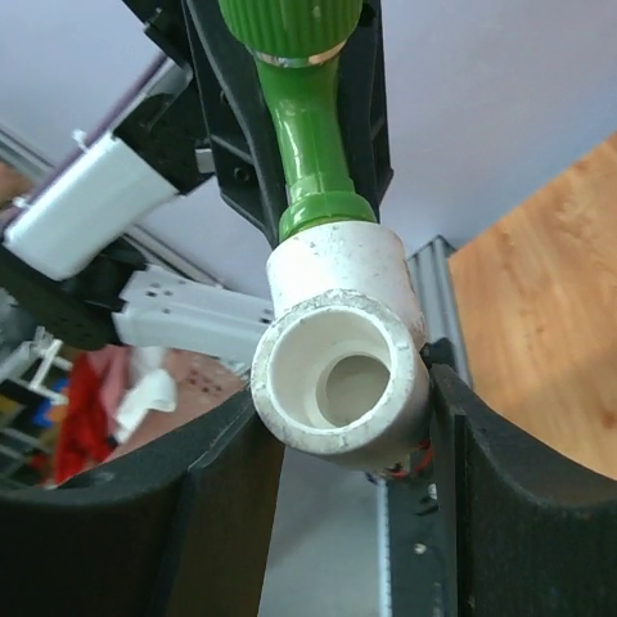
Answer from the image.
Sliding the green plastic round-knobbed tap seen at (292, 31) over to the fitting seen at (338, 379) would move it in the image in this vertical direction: down.
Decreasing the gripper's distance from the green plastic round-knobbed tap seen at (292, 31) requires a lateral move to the left.
